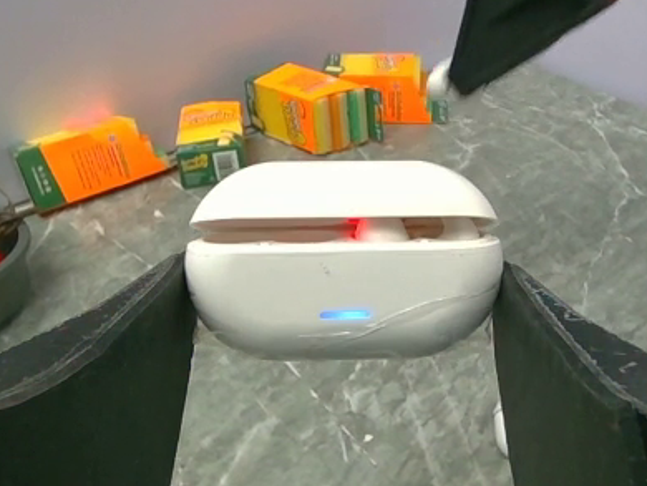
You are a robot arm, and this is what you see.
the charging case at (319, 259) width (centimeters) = 4.1
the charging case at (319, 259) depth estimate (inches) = 5.1
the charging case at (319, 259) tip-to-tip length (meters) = 0.065
